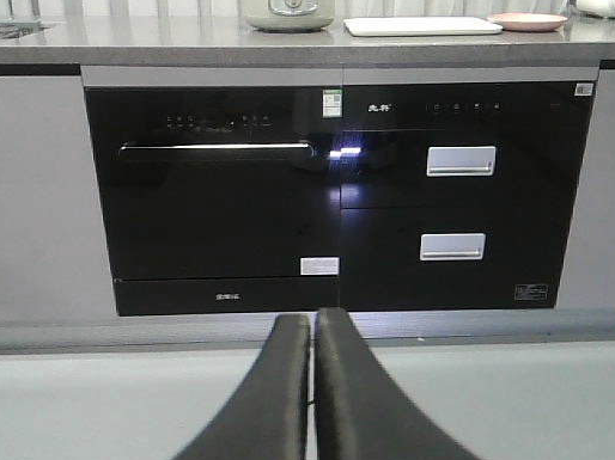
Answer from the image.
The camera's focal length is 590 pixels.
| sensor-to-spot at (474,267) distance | 1.6 m |
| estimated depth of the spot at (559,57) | 1.3 m |
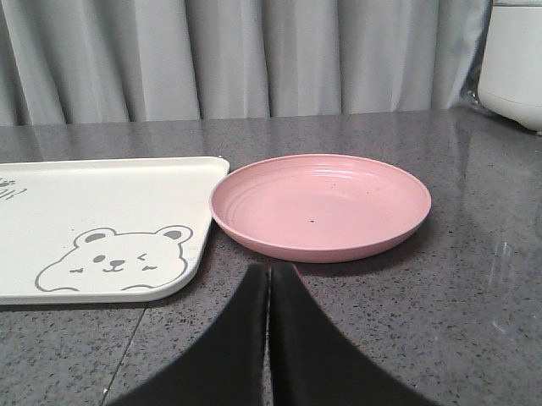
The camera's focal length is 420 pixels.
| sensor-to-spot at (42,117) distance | 0.8 m |
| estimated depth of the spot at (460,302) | 0.3 m |
